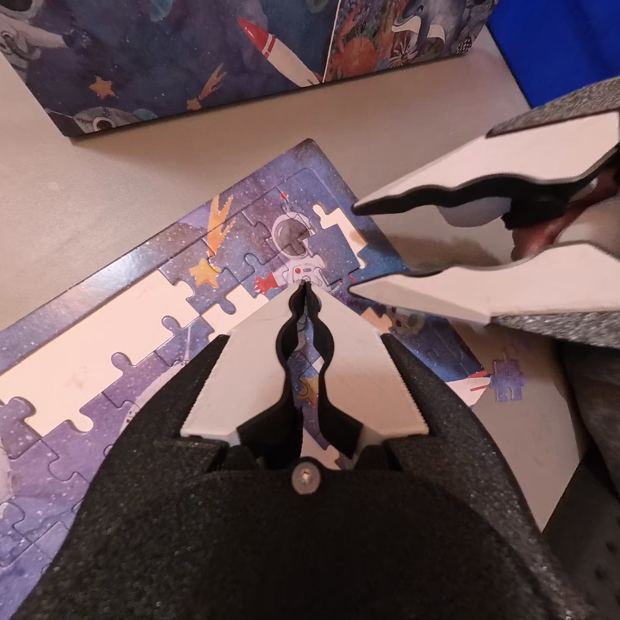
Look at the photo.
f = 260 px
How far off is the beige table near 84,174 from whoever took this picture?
127 millimetres
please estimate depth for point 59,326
118 millimetres
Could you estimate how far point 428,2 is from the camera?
164 millimetres
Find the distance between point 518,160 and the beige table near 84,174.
196 millimetres
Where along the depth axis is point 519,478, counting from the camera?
198 millimetres
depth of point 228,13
117 millimetres
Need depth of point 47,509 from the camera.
111 millimetres
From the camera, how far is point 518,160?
106 millimetres
